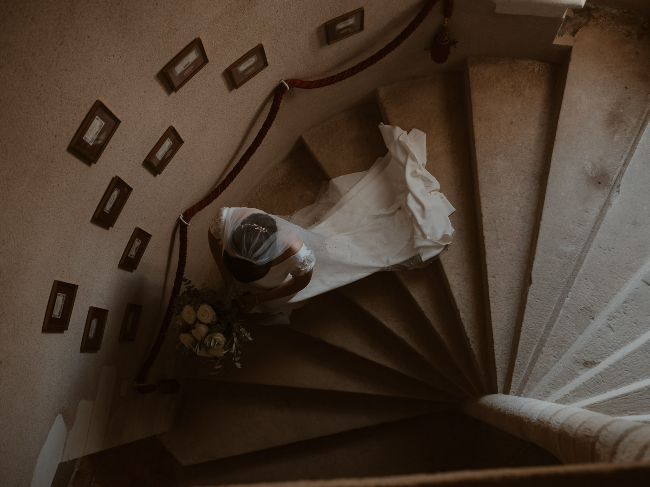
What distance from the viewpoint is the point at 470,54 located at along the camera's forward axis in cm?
323

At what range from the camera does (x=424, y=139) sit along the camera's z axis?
3.16m

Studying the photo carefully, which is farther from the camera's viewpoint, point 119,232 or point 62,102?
point 119,232

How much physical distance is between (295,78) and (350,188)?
0.81m

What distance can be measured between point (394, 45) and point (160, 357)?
259cm

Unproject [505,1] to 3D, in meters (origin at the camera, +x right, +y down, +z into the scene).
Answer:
(1.11, -1.49, 2.78)

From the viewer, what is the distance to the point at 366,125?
3.48 meters

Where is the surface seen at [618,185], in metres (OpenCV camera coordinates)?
(1.83, -0.36, 2.77)

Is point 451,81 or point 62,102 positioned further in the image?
point 451,81

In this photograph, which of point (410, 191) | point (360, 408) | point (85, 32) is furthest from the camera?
point (360, 408)

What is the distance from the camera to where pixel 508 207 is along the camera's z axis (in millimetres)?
2945

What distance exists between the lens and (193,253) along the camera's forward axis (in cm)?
324

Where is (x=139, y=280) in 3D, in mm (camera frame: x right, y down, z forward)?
(-1068, 212, 2694)

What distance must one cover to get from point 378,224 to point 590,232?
4.33 ft

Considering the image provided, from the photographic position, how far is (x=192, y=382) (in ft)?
11.6

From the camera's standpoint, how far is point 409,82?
3407 mm

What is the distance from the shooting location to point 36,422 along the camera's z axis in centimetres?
201

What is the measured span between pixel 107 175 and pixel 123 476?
1.98 metres

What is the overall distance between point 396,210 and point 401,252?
0.99 feet

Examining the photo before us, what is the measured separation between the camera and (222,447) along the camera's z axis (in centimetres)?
337

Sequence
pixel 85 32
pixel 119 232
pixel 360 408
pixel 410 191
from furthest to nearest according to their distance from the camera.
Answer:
pixel 360 408, pixel 410 191, pixel 119 232, pixel 85 32

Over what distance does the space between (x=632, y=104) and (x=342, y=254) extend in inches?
84.6

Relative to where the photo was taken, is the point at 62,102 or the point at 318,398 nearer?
the point at 62,102
